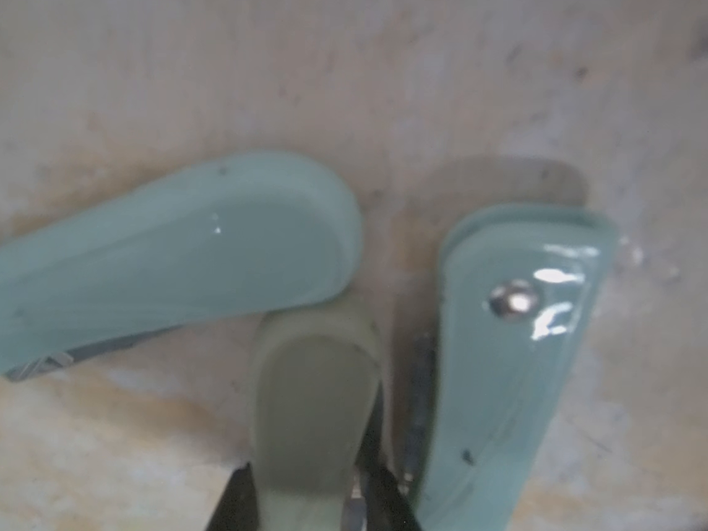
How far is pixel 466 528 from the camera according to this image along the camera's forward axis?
0.092m

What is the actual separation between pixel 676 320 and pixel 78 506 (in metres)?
0.143

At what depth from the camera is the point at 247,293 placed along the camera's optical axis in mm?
61

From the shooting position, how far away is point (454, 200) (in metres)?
0.064

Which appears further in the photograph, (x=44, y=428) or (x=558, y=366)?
(x=44, y=428)

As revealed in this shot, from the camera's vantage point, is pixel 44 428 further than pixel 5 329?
Yes

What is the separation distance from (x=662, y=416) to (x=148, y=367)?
0.327 feet

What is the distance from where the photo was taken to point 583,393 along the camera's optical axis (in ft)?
0.279

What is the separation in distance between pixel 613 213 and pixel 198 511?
0.112m

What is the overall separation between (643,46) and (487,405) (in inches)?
2.03

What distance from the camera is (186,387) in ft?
0.276

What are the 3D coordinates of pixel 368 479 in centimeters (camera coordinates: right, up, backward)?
(0.2, -4.1, -9.0)

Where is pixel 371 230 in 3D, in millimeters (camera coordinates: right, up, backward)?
(2, 5, -66)

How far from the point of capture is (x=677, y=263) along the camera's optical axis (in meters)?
0.070

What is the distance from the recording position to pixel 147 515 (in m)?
0.110

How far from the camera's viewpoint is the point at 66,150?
0.187 feet

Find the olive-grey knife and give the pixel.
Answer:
(312, 405)
